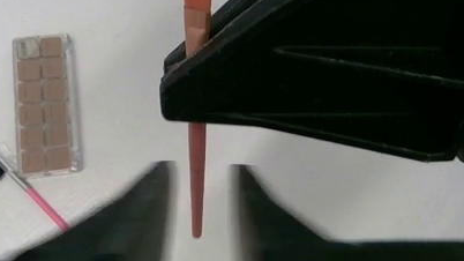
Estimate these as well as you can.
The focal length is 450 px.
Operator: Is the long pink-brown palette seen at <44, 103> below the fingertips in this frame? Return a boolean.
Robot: false
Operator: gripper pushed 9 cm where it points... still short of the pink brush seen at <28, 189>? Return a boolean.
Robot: true
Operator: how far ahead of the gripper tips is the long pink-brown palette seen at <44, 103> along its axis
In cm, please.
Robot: 18.1 cm
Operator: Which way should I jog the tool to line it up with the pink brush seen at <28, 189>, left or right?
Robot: left
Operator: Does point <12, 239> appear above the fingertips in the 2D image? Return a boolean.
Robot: false
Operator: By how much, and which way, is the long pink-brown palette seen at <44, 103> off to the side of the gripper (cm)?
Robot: left: 14.9 cm
